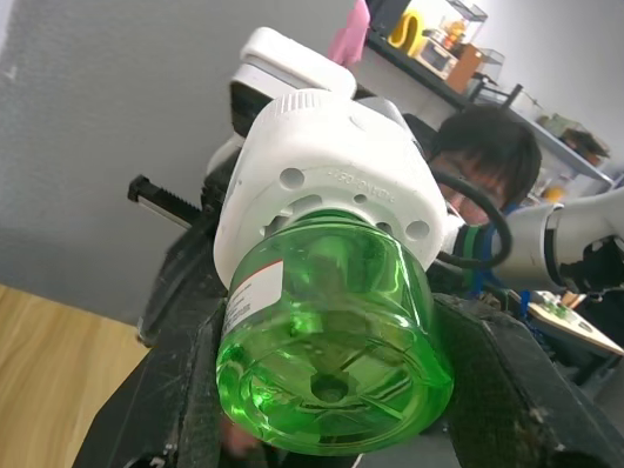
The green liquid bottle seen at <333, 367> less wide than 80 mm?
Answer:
yes
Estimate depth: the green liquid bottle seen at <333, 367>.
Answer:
About 8.1 cm from the camera.
